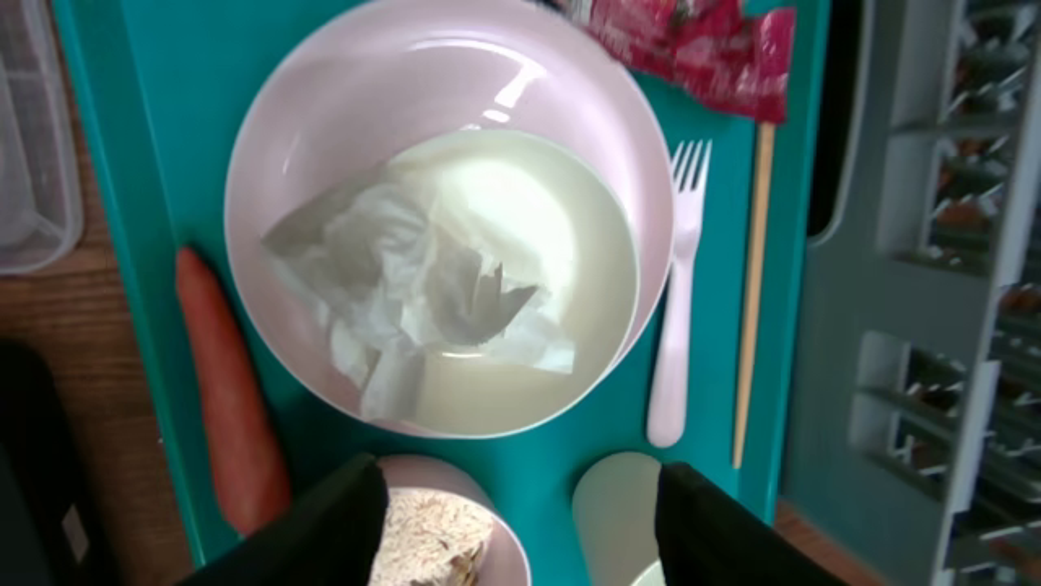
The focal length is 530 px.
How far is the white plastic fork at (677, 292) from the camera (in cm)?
27.4
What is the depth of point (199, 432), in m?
0.23
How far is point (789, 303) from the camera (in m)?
0.27
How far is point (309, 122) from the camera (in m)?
0.20
